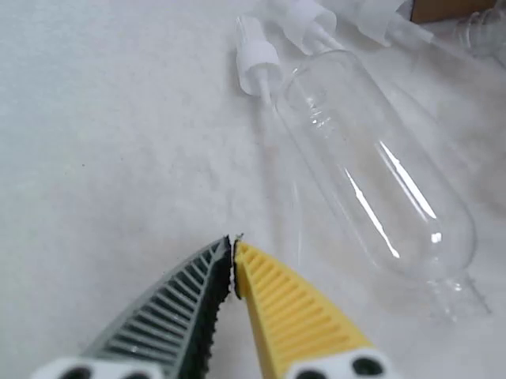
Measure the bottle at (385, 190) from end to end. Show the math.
True size ≈ 13.8 cm
Edge pixels: (296, 69), (476, 312)
Apparent size = √((476 - 296)² + (312 - 69)²) = 302 px
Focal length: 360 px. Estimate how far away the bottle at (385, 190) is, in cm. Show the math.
Depth = focal length · true size / apparent size = 360 · 13.8 / 302 = 16.5 cm
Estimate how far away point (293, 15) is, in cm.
19.4
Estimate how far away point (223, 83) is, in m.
0.206
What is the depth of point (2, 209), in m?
0.228
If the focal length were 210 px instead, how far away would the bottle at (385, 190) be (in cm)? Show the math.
Depth = focal length · true size / apparent size = 210 · 13.8 / 302 = 9.6 cm
